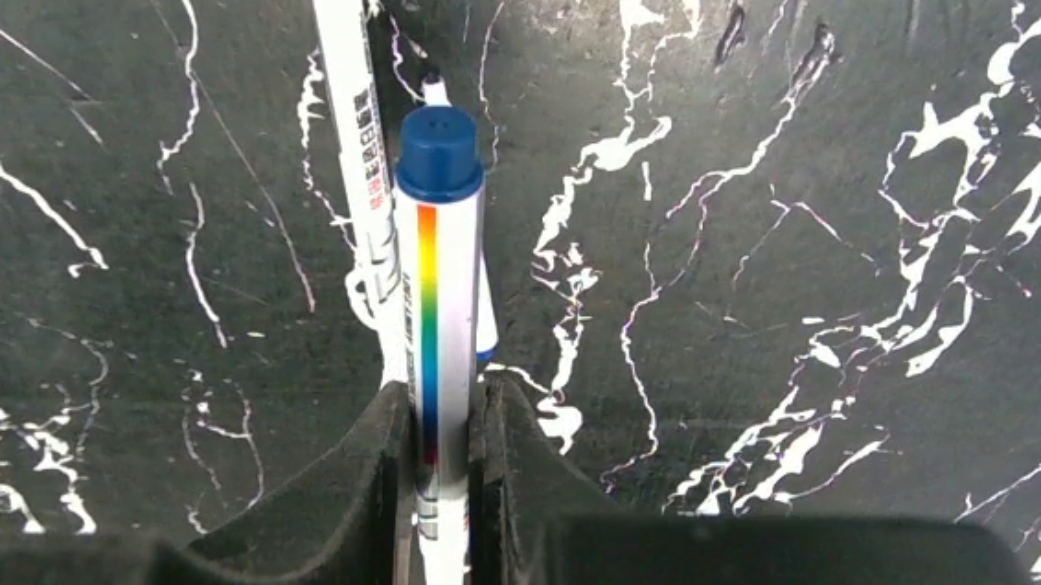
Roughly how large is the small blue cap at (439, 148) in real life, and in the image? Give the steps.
Physical size ≈ 1.2 cm
Edge pixels: (439, 107), (439, 203)
Apparent size = 203 - 107 = 96 px
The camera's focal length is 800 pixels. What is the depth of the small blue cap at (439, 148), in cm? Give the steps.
Depth = focal length × physical size / apparent size = 800 × 1.2 / 96 = 10.0 cm
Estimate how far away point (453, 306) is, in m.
0.11
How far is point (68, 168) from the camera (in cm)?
19.1
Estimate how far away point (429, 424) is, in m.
0.13
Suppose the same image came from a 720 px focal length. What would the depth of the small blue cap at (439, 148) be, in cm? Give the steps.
Depth = focal length × physical size / apparent size = 720 × 1.2 / 96 = 9.0 cm
